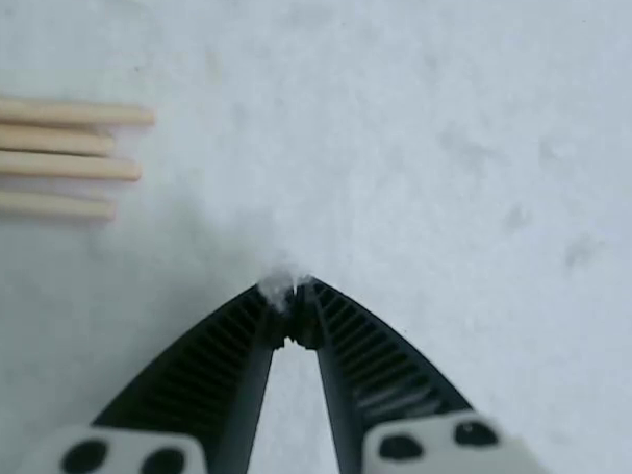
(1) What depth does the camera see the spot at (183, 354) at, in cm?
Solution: approximately 10.0 cm
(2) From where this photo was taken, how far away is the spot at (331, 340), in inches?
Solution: approximately 4.1 in
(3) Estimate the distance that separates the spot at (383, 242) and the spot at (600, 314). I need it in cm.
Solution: approximately 8.8 cm
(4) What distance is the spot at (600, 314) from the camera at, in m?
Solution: approximately 0.170 m
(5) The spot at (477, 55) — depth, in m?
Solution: approximately 0.157 m
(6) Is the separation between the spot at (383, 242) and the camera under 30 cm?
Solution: yes
